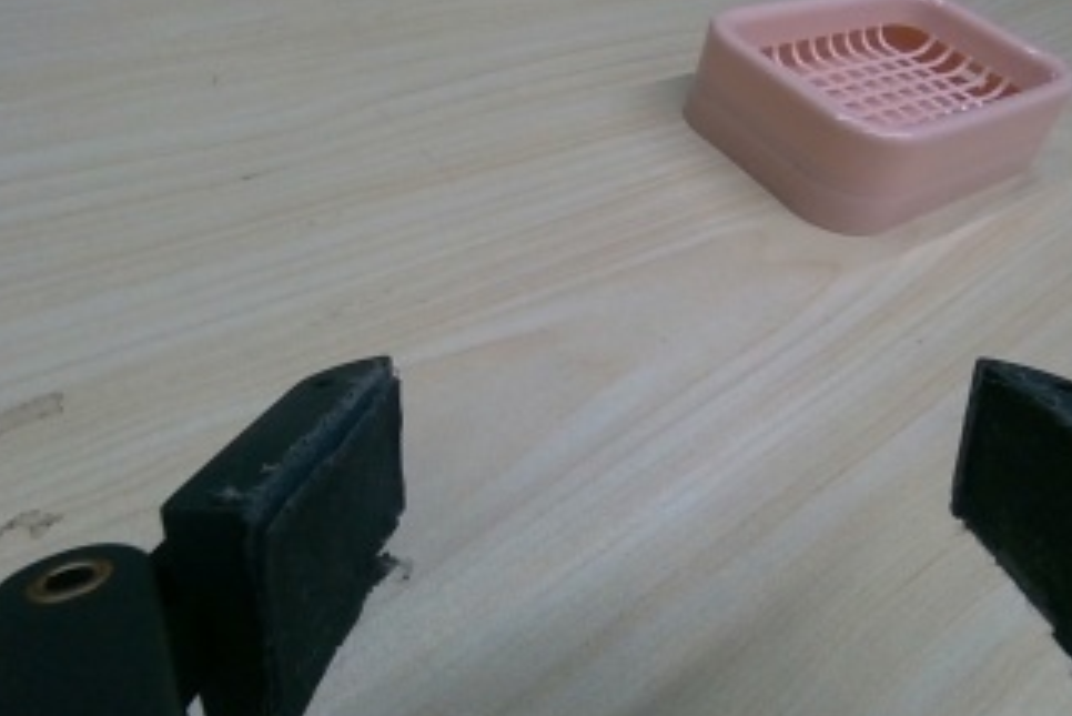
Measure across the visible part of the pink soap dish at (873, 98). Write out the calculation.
Real size ≈ 11.5 cm
Edge pixels: (713, 20), (1002, 178)
Size in pixels = √((1002 - 713)² + (178 - 20)²) = 329 px
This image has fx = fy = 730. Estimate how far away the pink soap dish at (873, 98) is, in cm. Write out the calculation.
Depth = focal length · real size / size in pixels = 730 · 11.5 / 329 = 25.5 cm
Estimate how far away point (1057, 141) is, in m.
0.288
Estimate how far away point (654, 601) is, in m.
0.139
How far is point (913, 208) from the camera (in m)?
0.231
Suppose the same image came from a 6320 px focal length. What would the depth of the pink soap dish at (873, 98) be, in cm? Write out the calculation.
Depth = focal length · real size / size in pixels = 6320 · 11.5 / 329 = 220.9 cm
